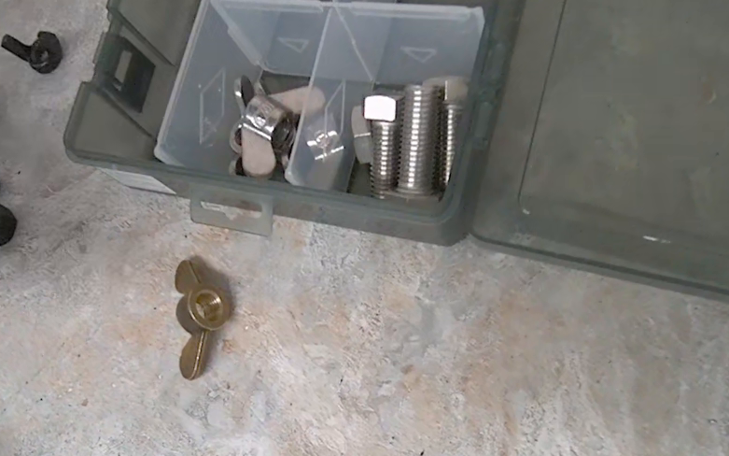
i need the depth for pixel (207, 415) Answer: 30.1 centimetres.
Identify the one closer to the camera: pixel (317, 130) or pixel (45, 14). Answer: Pixel (317, 130).
From where this photo was taken, how far away is pixel (181, 377)? Answer: 31.3 centimetres.
how far apart pixel (207, 415) and pixel (45, 14) Answer: 27.5 centimetres.
Distance of pixel (340, 323) from the lens? Answer: 29.5 centimetres.
What depth does the camera see pixel (110, 306) at? Answer: 34.1 centimetres.
Need depth of pixel (144, 60) from the camera. Answer: 35.4 centimetres.
